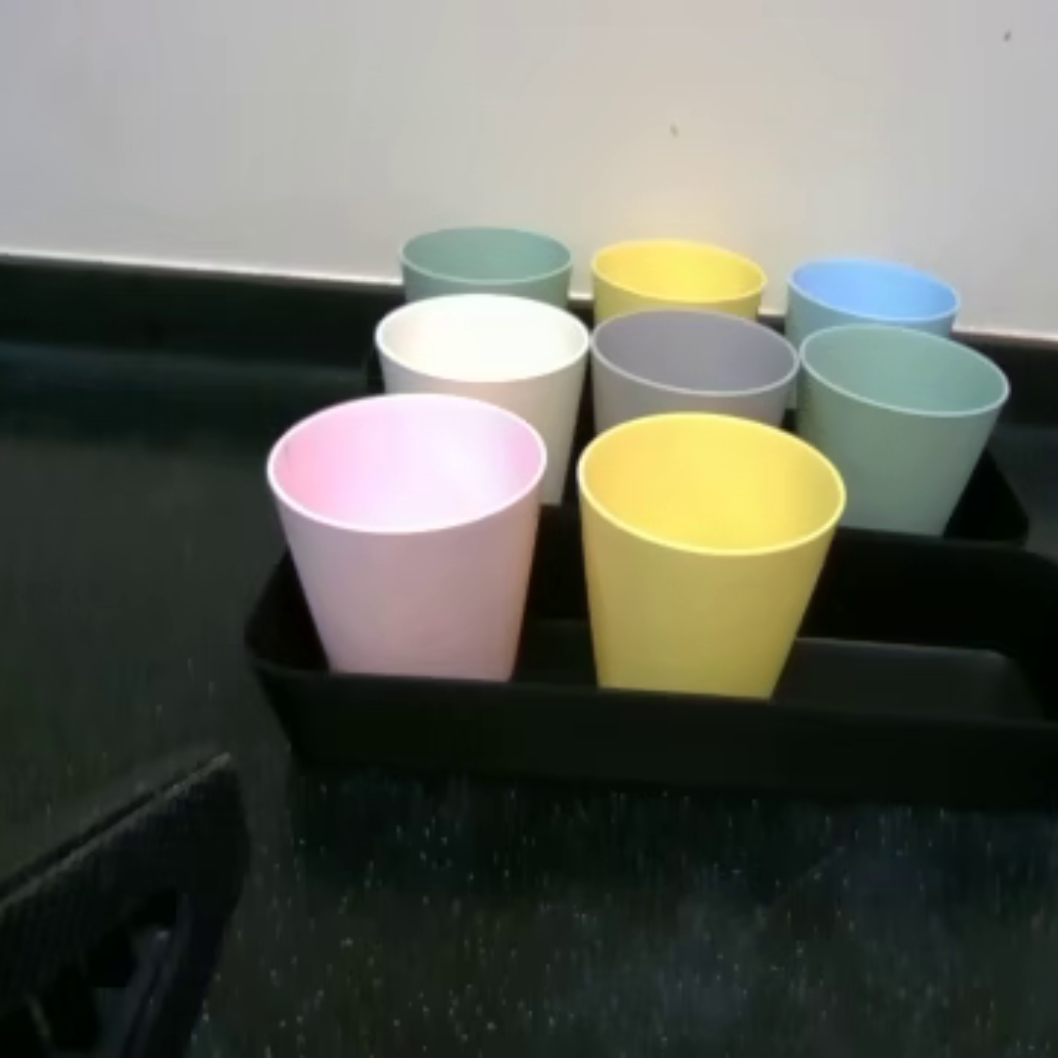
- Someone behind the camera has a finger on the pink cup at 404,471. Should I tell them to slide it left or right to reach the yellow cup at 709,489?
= right
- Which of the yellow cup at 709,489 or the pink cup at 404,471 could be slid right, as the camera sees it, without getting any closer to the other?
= the yellow cup
